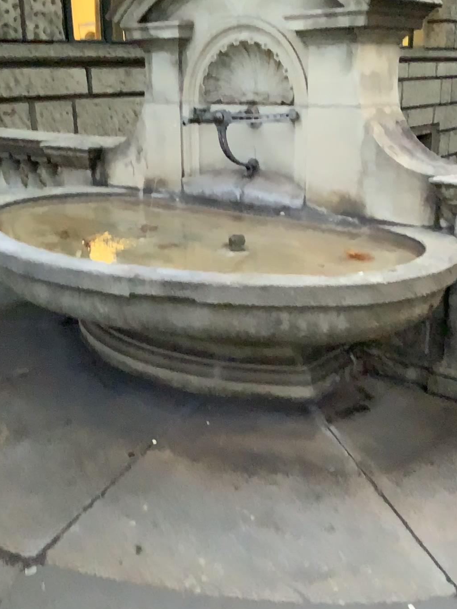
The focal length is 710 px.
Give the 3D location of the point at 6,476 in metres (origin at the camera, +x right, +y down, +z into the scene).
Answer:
(-0.89, 0.69, 2.87)

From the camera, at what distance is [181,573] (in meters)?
2.33

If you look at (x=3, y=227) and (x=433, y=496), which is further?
(x=3, y=227)

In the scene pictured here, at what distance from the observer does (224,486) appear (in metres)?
2.79

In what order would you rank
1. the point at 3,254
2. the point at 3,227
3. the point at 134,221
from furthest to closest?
the point at 134,221 → the point at 3,227 → the point at 3,254

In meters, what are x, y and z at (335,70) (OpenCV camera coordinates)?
(0.53, -1.15, 3.44)

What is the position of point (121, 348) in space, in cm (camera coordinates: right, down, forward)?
(-56, 23, 368)

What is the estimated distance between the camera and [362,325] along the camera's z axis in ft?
9.09

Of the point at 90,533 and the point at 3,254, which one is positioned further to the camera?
the point at 3,254

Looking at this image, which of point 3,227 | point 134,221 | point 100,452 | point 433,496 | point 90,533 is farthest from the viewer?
point 134,221

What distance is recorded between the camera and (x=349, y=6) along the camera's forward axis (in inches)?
128

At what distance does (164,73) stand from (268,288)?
2147mm

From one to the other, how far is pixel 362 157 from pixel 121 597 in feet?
7.69

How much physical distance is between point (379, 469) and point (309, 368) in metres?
0.73

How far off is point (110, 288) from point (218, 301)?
17.9 inches

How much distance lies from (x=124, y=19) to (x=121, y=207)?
1.20 m

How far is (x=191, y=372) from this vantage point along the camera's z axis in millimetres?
3563

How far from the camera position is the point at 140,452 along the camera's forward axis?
303 cm

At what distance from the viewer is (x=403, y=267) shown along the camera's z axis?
2.83 meters

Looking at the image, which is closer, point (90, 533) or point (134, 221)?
point (90, 533)

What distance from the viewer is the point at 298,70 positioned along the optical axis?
366 cm

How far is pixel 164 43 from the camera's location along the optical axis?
13.7 ft

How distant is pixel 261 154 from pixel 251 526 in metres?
2.20
